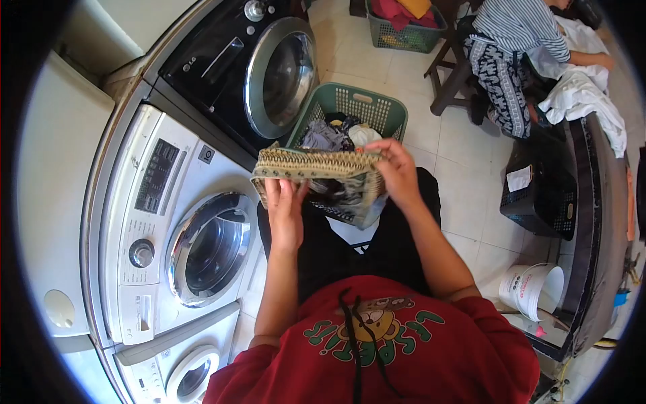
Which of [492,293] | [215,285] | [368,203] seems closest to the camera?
[368,203]

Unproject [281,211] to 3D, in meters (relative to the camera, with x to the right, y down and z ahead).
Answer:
(-0.073, 0.025, 0.274)

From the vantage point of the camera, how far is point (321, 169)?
0.288 meters

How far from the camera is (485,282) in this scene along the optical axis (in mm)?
920

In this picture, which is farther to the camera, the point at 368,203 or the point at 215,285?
the point at 215,285

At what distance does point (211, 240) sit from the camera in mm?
648

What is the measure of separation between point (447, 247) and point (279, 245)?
0.278 metres

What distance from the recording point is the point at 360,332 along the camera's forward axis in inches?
7.98

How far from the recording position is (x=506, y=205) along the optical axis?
918 mm

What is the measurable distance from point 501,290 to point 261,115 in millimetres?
1497

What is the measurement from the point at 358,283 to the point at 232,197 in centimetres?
51.0

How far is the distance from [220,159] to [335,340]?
0.517 m

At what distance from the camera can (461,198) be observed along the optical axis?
1002 mm

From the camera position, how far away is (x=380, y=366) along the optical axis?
0.154 m

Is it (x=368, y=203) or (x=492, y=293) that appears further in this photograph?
(x=492, y=293)

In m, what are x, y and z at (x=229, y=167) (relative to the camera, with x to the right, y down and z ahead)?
(-0.320, -0.077, 0.567)

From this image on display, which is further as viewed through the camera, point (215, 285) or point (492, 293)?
point (492, 293)

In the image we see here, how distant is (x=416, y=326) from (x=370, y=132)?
87.6cm

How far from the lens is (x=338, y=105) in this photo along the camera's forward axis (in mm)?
965

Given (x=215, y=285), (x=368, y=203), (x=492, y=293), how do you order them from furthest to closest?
1. (x=492, y=293)
2. (x=215, y=285)
3. (x=368, y=203)

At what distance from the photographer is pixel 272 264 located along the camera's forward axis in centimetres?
29.5

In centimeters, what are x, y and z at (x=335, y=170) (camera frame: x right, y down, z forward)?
(-0.1, -3.2, 28.9)

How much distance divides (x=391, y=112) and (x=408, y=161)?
65.7cm
